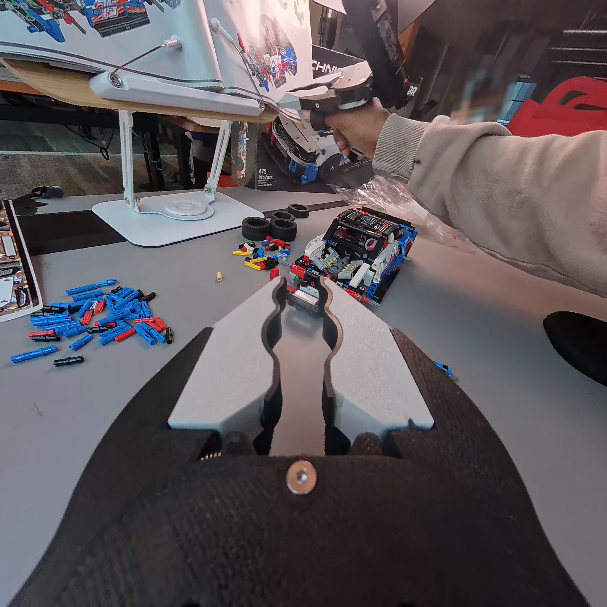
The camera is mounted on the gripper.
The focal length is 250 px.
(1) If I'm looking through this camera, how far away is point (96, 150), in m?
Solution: 2.99 meters.
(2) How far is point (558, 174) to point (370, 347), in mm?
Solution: 311 millimeters.
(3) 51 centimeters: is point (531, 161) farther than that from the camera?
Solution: No.
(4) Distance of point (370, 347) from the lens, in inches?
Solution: 3 inches.
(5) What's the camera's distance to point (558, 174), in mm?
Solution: 248 millimeters.
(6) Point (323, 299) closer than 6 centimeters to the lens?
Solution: No.
